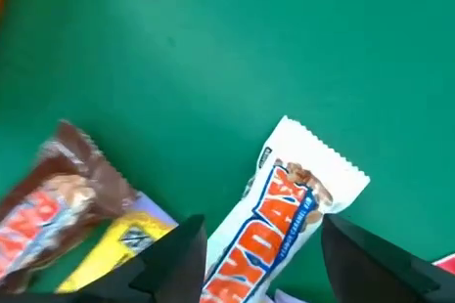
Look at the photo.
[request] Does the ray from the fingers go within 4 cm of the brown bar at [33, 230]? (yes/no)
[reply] No.
